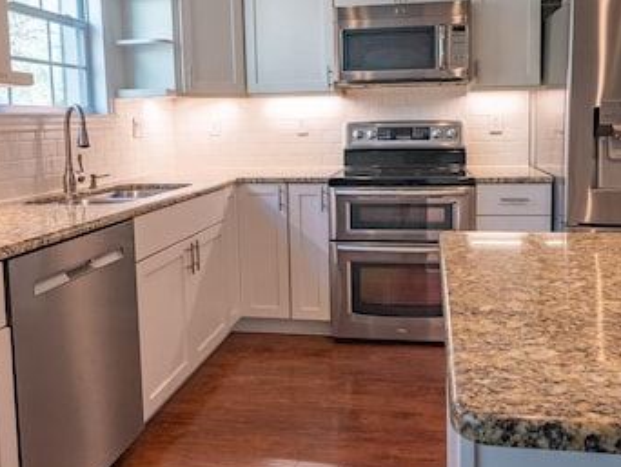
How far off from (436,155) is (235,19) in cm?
140

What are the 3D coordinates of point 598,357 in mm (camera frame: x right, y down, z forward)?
(337, 141, 657)

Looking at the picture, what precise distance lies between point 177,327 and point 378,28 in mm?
1834

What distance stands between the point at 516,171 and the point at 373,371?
132 centimetres

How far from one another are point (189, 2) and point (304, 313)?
1800mm

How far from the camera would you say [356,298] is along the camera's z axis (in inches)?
118

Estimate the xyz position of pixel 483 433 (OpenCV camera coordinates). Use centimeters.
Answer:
(17, 19, 55)

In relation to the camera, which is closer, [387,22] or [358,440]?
[358,440]

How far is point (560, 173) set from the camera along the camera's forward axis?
2.56 meters

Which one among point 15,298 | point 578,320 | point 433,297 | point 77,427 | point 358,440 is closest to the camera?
point 578,320

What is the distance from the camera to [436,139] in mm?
3189

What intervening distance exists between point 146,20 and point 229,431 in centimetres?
208

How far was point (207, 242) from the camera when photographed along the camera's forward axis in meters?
2.71

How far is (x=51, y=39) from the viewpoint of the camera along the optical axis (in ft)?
8.50

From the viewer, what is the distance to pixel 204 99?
3.48 m

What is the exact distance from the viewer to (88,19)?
2.77 meters

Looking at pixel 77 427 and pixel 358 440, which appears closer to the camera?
pixel 77 427

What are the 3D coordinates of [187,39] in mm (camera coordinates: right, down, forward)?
(-664, -1066, 2981)

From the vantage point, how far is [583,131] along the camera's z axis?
7.79 feet

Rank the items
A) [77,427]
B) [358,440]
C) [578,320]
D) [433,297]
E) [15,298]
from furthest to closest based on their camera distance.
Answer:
1. [433,297]
2. [358,440]
3. [77,427]
4. [15,298]
5. [578,320]

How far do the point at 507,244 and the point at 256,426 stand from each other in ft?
4.74

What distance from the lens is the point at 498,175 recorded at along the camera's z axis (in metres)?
2.85

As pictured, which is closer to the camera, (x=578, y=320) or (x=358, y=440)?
(x=578, y=320)
